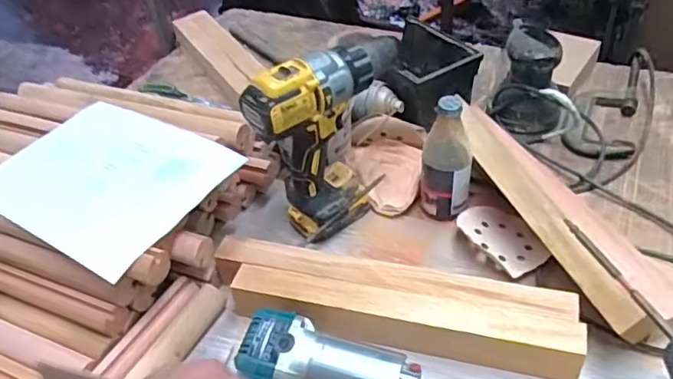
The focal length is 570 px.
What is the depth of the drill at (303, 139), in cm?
71.3
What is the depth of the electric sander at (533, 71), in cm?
87.6
